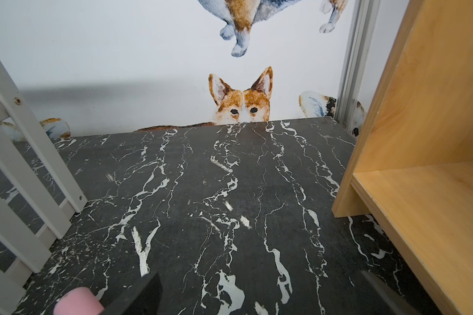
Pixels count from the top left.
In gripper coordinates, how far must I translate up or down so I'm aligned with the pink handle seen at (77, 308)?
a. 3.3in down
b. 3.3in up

a

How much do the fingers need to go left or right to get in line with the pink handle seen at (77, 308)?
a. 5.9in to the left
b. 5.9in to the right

a

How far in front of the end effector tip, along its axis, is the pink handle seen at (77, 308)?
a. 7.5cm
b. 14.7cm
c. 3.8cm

c

